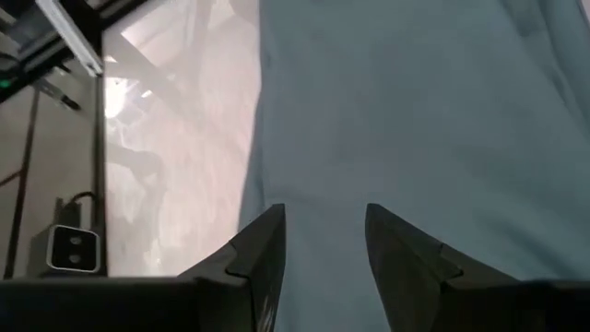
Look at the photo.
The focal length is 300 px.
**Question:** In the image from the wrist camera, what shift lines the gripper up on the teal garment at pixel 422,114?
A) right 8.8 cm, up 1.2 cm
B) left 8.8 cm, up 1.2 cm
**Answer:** A) right 8.8 cm, up 1.2 cm

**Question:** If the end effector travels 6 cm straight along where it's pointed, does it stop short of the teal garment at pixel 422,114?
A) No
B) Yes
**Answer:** B) Yes

